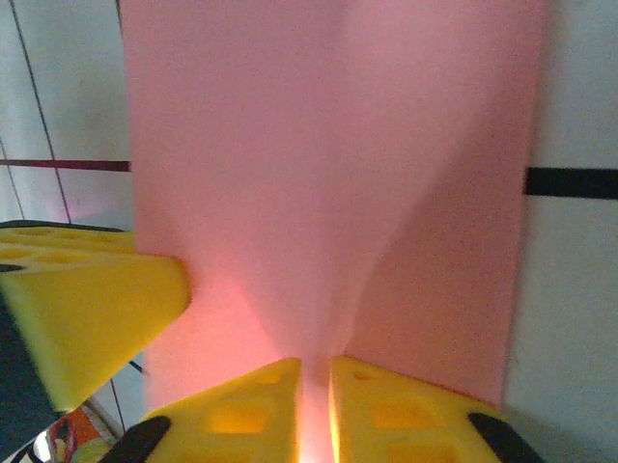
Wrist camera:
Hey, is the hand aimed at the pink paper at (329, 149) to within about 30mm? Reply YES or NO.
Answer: NO
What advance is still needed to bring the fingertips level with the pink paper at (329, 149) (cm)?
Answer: around 0.8cm
